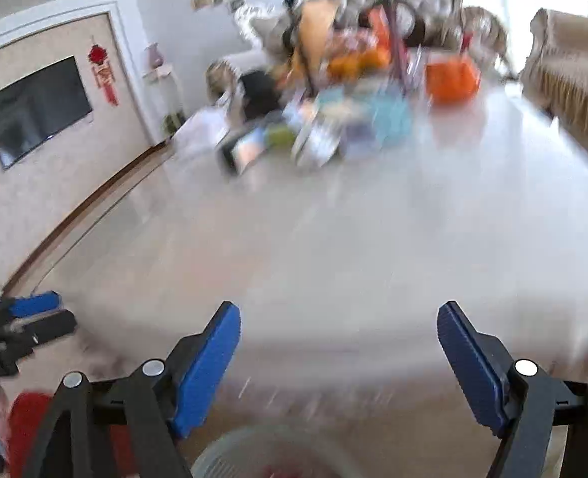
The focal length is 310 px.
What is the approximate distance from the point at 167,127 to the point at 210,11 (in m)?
1.51

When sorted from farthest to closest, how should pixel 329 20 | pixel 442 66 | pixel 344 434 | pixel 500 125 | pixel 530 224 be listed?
pixel 329 20
pixel 442 66
pixel 500 125
pixel 530 224
pixel 344 434

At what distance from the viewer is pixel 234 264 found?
25.4cm

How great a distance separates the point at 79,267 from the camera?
36.1 centimetres

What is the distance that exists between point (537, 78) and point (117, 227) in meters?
1.48

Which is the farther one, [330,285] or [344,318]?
[330,285]

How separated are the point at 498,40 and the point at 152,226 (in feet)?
5.34

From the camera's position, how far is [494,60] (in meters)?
1.03

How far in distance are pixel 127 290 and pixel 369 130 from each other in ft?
1.05

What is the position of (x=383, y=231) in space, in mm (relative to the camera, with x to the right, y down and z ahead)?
(68, -6, 228)

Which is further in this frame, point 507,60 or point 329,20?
point 507,60

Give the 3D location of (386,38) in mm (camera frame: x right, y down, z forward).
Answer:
(231, -540, 675)

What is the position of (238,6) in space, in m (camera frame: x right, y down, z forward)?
(-0.672, -2.340, 2.465)

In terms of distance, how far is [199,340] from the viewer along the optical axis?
0.09 m

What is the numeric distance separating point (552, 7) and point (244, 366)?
1.62m

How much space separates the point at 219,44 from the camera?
2790 mm

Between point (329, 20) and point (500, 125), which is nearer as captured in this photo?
point (500, 125)

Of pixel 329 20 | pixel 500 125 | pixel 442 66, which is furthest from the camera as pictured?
pixel 329 20

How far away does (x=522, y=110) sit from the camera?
34.9cm

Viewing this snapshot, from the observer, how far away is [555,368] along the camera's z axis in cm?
11.3

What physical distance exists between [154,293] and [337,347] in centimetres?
17.6

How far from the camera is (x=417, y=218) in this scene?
0.23m

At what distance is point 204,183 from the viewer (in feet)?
1.47
